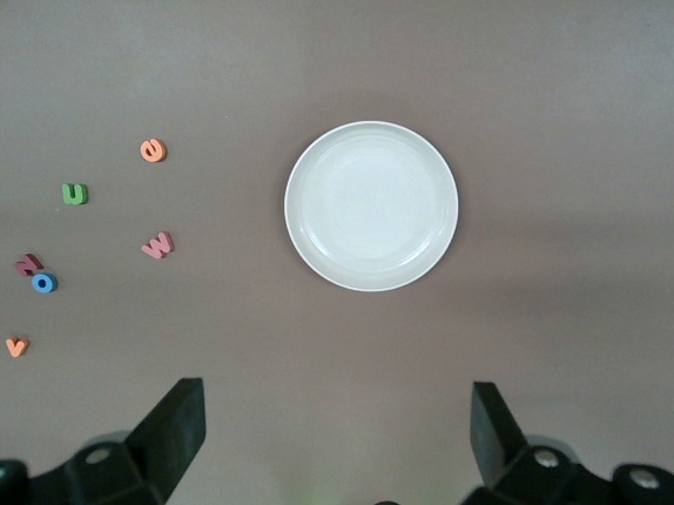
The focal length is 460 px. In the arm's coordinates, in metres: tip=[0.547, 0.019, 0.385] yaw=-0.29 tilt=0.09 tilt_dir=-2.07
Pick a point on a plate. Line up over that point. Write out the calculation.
Plate: pixel (370, 192)
Spot straight below the gripper: (365, 210)
Error right in the image ≈ 0.007 m
Error up in the image ≈ 0.023 m
Image right, in the arm's axes = (cos(yaw), sin(yaw)) = (cos(-0.29), sin(-0.29)) = (0.958, -0.286)
Image up, in the arm's axes = (-sin(yaw), cos(yaw)) = (0.286, 0.958)
Move = error right * image right + error up * image up = 0.007 * (0.958, -0.286) + 0.023 * (0.286, 0.958) = (0.013, 0.020) m
Target = tip + move = (0.547, 0.019) + (0.013, 0.020) = (0.560, 0.039) m
Length of the move = sqrt(0.013^2 + 0.020^2) = 0.024 m
Lined up before moving (within 0.02 m)? 0.024 >= 0.02, so no
